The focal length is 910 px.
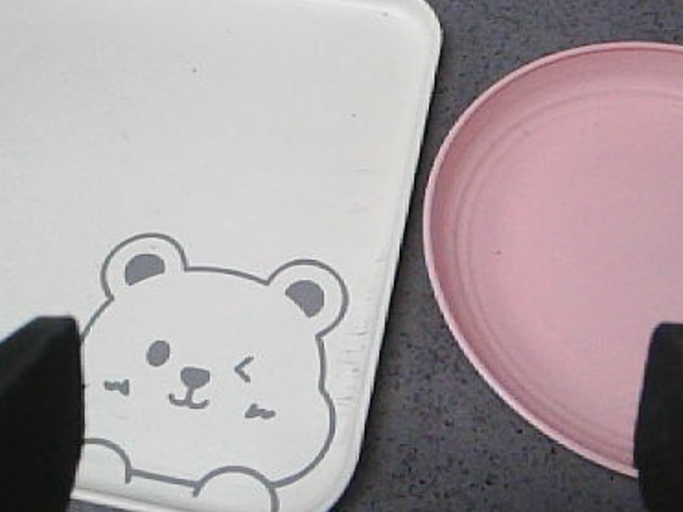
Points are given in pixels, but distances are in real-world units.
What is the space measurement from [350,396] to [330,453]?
0.076 ft

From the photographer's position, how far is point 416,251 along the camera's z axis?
1.298ft

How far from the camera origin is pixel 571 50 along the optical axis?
410 millimetres

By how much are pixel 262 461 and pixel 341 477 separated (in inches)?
1.26

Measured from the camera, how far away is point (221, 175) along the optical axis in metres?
0.413

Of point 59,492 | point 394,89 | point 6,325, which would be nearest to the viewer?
point 59,492

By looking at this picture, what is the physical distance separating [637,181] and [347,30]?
159mm

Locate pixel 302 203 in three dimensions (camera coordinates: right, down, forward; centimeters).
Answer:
(-1.7, -2.3, 40.5)

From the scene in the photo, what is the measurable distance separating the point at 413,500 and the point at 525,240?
11.8 centimetres

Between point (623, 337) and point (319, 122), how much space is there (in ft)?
0.541

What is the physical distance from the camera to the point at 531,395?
357mm

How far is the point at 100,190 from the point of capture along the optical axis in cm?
41.1

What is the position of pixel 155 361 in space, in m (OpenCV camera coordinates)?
(-0.074, 0.042, 0.375)

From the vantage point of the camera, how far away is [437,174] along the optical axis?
1.258ft

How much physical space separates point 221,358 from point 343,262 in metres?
0.064

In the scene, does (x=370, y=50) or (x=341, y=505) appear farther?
(x=370, y=50)

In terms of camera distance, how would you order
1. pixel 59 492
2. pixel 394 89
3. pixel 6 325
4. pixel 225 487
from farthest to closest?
pixel 394 89
pixel 6 325
pixel 225 487
pixel 59 492

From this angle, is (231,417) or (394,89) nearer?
(231,417)

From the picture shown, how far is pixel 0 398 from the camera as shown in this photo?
97 mm

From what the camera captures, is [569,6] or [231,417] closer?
[231,417]

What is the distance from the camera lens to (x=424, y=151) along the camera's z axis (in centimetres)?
41.7

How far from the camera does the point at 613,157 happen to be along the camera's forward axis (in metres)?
0.409

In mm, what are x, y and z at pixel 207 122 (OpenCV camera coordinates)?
(-63, -63, 426)
